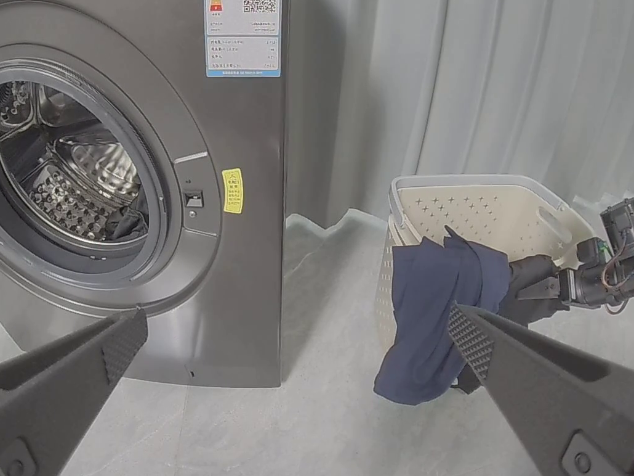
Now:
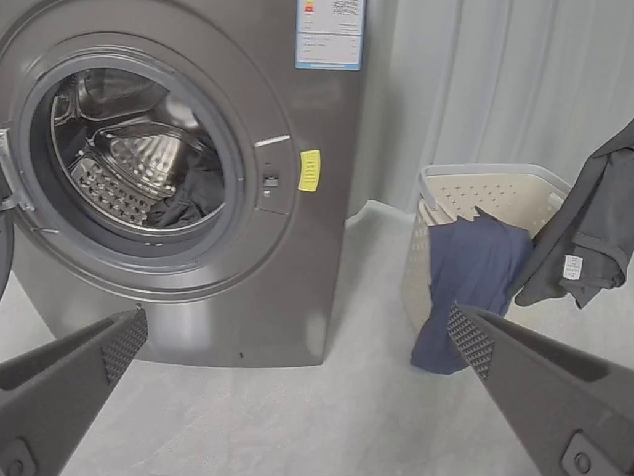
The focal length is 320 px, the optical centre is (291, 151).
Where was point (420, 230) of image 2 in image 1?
[388, 247]
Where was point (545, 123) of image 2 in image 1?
[538, 129]
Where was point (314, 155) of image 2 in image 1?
[236, 173]
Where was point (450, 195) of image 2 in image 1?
[427, 208]
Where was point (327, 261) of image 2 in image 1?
[268, 286]
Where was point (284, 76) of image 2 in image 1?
[194, 86]
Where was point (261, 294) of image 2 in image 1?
[202, 316]
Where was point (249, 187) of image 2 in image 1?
[173, 206]
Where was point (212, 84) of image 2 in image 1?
[123, 95]
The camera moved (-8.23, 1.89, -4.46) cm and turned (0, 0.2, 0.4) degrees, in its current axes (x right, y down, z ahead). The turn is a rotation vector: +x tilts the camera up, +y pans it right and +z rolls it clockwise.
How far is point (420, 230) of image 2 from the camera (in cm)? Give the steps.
In image 1: (388, 247)
Lens distortion: too large to triangulate
Estimated depth ≈ 65.1 cm
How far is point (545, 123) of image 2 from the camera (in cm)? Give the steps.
In image 1: (538, 129)
Lens distortion: too large to triangulate
Estimated depth ≈ 100.3 cm
